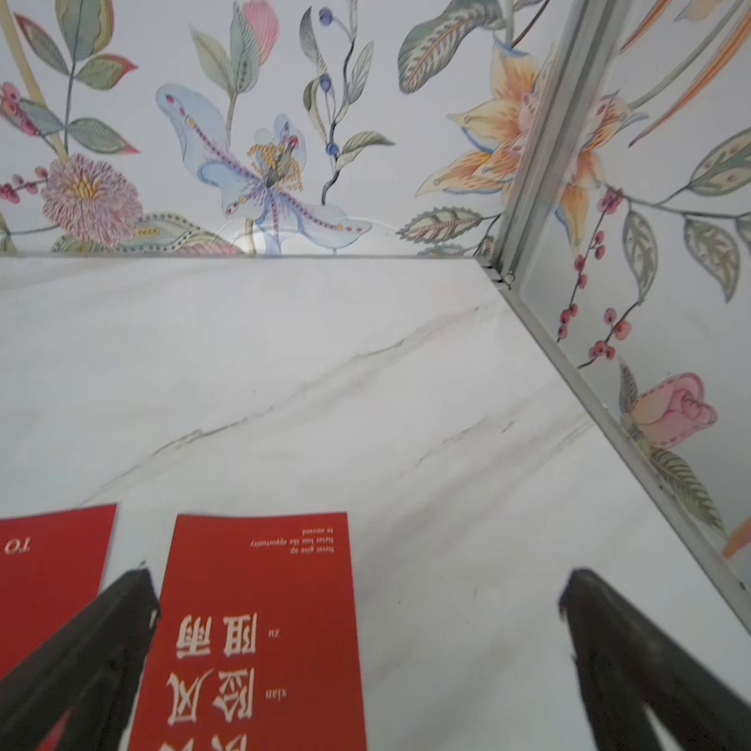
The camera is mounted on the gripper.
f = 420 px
offset to the card near (253, 661), gripper frame:
Left 1.8 inches, down 4.2 inches, forward 1.9 inches
